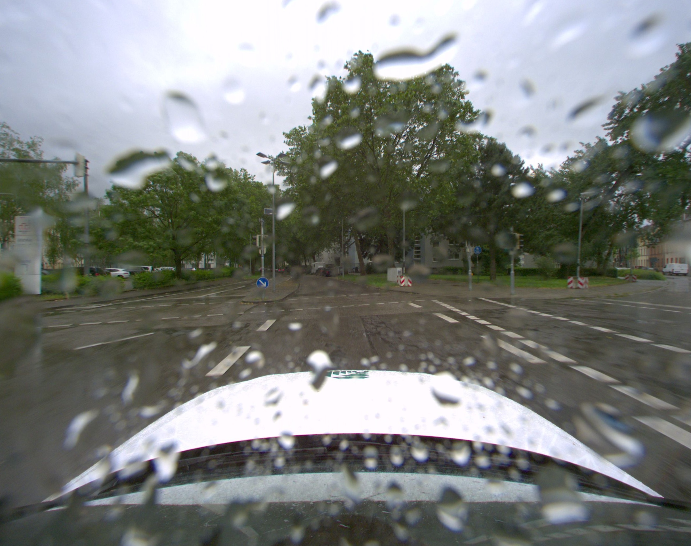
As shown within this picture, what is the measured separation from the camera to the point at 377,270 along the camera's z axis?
48.8 metres

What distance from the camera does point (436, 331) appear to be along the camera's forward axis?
6.46 m

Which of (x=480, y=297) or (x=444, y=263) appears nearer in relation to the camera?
(x=480, y=297)

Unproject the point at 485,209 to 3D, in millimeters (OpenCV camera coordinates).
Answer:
(11007, -4898, 21591)

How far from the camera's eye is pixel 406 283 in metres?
19.9

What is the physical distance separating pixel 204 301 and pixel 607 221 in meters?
37.4

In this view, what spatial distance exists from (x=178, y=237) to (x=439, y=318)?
26.8m

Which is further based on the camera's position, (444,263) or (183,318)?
(444,263)

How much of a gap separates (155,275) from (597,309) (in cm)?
2748

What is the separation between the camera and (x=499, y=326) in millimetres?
6669

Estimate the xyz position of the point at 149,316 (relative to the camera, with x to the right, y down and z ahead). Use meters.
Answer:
(-6.65, 1.46, 9.30)

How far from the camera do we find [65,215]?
81.3 ft

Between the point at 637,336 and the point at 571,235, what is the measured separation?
29.3 metres

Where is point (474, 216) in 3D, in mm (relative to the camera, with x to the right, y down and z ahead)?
(10729, -4626, 22961)

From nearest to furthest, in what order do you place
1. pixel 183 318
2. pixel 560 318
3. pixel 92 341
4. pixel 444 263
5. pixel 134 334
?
pixel 92 341 < pixel 134 334 < pixel 560 318 < pixel 183 318 < pixel 444 263

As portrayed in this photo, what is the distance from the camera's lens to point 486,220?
67.8 feet

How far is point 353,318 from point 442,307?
3715 millimetres

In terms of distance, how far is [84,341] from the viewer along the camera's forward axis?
20.1 ft

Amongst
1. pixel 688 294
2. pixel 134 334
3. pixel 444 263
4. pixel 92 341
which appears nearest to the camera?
pixel 92 341

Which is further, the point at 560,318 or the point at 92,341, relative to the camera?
the point at 560,318

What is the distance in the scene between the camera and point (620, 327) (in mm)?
6453

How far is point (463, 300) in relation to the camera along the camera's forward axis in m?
11.9

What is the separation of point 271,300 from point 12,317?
11374 mm
